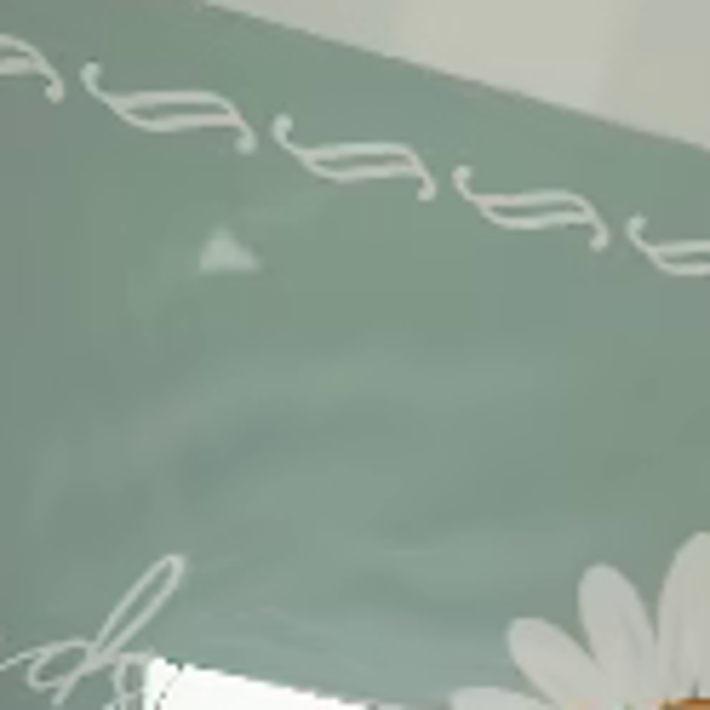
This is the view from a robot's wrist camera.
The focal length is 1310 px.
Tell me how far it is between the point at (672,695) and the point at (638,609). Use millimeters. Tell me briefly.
About 26 mm apart.
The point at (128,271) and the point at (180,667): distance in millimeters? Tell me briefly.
They're about 92 mm apart.
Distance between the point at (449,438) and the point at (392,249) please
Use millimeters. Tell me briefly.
About 43 mm.
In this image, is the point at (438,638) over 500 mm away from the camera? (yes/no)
no
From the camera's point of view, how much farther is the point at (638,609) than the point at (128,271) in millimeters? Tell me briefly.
Close to 46 mm.
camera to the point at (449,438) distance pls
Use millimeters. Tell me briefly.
That's 280 mm.
